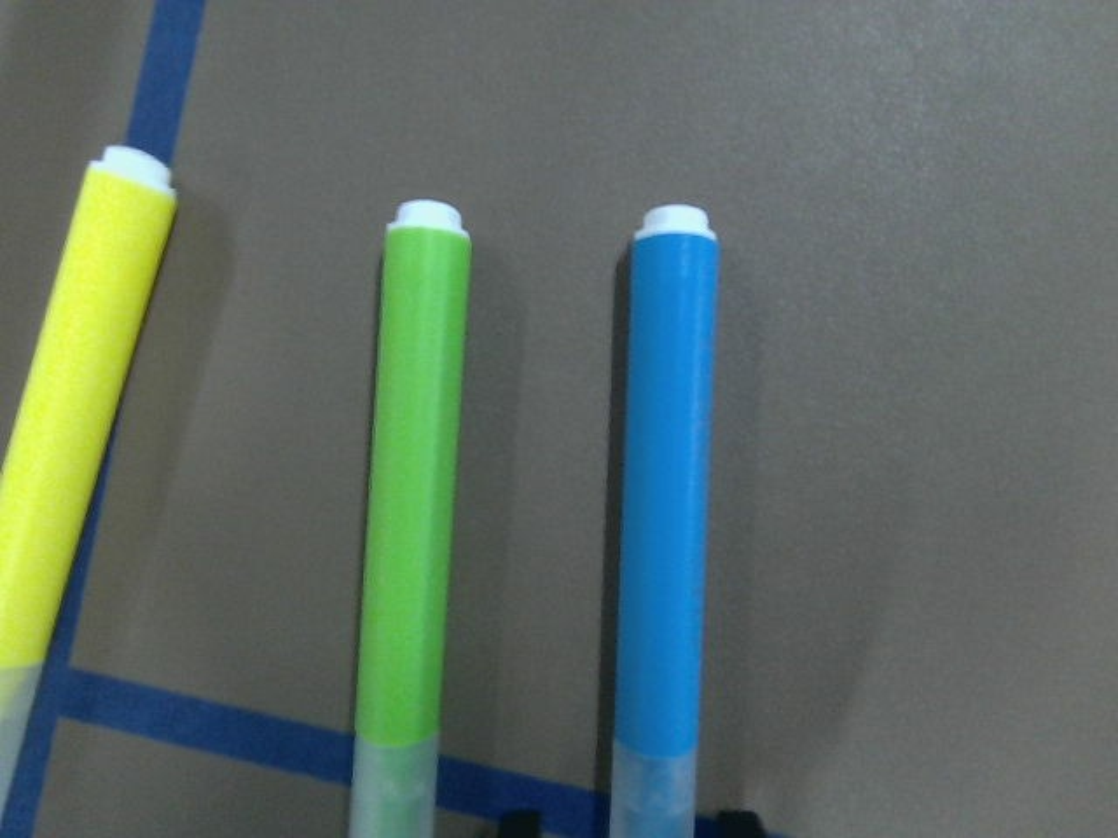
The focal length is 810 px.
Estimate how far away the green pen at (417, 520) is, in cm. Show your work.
True span: about 1.5 cm
Edges: (367, 517), (451, 523)
Apparent span = sqrt((451 - 367)^2 + (523 - 517)^2) = 84 px
Distance = focal length * true span / apparent span = 810 * 1.5 / 84 = 14.5 cm
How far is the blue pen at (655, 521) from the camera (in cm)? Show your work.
True span: about 1.5 cm
Edges: (620, 520), (706, 523)
Apparent span = sqrt((706 - 620)^2 + (523 - 520)^2) = 86 px
Distance = focal length * true span / apparent span = 810 * 1.5 / 86 = 14.1 cm
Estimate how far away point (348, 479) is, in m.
0.156
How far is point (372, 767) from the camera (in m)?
0.145
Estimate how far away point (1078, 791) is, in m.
0.151
